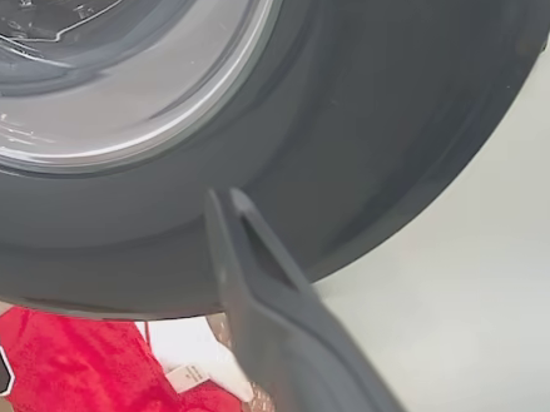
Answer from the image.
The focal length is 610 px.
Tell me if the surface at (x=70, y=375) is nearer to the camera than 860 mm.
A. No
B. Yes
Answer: B. Yes
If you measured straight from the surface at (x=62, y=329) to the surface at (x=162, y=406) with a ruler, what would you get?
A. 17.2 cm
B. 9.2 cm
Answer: B. 9.2 cm
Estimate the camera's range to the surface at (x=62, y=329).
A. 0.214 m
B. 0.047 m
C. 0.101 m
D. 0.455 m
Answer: D. 0.455 m
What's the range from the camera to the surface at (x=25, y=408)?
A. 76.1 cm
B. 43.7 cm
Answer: B. 43.7 cm
